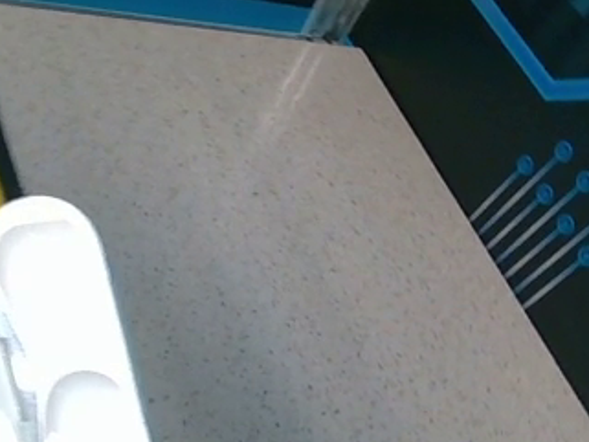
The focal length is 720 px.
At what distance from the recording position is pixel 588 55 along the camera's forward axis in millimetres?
661

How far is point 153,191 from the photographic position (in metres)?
0.586

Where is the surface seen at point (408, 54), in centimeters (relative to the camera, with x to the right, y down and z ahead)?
(12.9, -18.7, 84.3)

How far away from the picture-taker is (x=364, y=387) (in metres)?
0.549

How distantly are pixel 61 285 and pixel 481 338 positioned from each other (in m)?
0.571

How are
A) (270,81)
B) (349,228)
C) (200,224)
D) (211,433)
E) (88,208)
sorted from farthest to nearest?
(270,81)
(349,228)
(200,224)
(88,208)
(211,433)

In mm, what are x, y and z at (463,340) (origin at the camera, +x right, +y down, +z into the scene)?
(151, 107, 636)

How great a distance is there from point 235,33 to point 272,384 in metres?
0.423

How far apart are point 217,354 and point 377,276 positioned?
18.9 cm

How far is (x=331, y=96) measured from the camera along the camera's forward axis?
79.6cm

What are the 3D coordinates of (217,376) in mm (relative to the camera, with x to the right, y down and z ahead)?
(-54, 110, 497)

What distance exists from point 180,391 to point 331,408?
0.382ft

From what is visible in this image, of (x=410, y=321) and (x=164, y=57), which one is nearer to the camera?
(x=410, y=321)

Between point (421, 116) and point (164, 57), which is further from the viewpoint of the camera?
point (421, 116)

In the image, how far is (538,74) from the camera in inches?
27.66

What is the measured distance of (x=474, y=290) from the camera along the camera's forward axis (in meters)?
0.689

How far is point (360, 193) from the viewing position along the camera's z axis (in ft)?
2.323

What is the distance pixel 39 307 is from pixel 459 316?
22.36 inches

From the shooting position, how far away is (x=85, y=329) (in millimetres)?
124

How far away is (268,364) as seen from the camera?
20.63 inches

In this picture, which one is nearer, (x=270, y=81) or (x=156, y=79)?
(x=156, y=79)

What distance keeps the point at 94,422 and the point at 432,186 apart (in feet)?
2.220

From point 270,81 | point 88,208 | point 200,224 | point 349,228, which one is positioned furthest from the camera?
point 270,81
